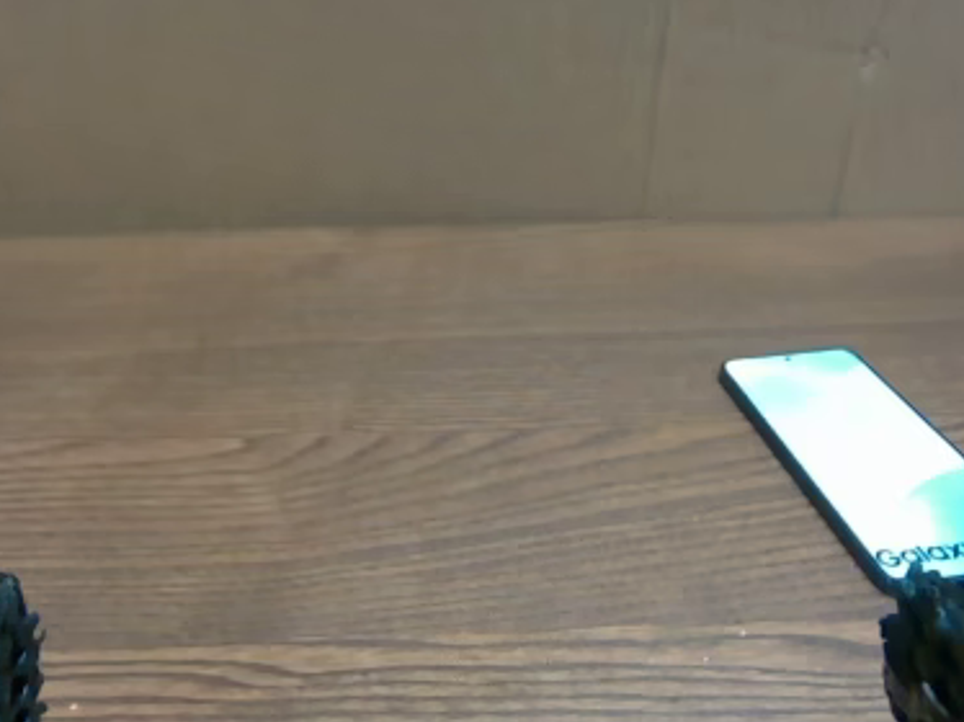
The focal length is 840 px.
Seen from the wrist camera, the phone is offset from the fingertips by nineteen centimetres to the right.
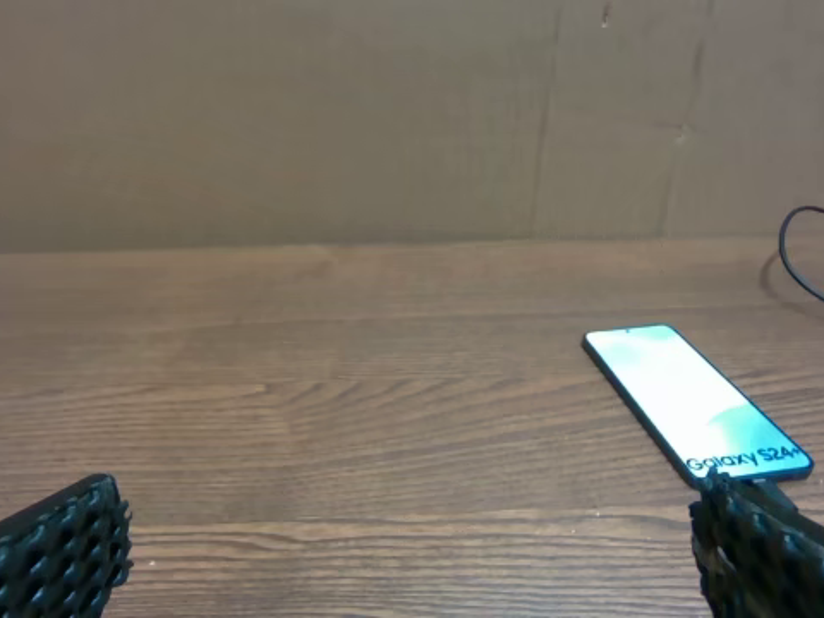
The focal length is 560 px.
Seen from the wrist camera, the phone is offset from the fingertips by nineteen centimetres to the right.
